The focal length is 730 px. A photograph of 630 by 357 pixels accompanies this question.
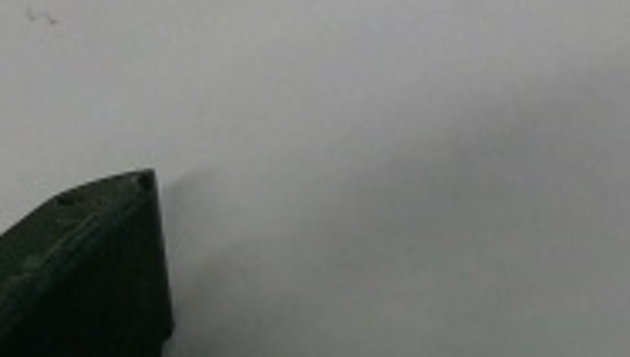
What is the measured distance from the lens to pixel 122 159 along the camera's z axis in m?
0.117

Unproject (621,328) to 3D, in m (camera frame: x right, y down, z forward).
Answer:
(0.041, 0.021, 0.095)

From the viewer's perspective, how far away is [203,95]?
11.9 centimetres

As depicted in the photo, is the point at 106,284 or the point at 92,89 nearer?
the point at 106,284

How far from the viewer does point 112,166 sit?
0.117 metres

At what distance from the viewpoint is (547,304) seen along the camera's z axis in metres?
0.098

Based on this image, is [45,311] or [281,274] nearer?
[45,311]

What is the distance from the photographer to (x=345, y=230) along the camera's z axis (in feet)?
0.351

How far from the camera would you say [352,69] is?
0.117 metres

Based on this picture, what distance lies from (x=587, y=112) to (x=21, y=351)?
8.1cm

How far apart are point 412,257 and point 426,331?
0.011m

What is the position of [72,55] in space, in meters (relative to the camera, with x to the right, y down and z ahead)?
(-0.038, -0.020, 0.126)

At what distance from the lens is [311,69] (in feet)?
0.386

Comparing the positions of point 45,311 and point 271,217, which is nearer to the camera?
point 45,311

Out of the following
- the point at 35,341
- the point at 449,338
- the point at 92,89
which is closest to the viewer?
the point at 35,341

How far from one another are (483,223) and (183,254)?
0.142 feet

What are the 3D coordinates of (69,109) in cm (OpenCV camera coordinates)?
(-3.8, -1.1, 12.2)

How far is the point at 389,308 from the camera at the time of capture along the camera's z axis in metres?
0.102

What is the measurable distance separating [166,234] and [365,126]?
1.29 inches

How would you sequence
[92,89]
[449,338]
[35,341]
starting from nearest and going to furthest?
[35,341] < [449,338] < [92,89]

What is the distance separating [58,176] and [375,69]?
0.050 meters

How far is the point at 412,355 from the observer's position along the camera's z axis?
99 millimetres
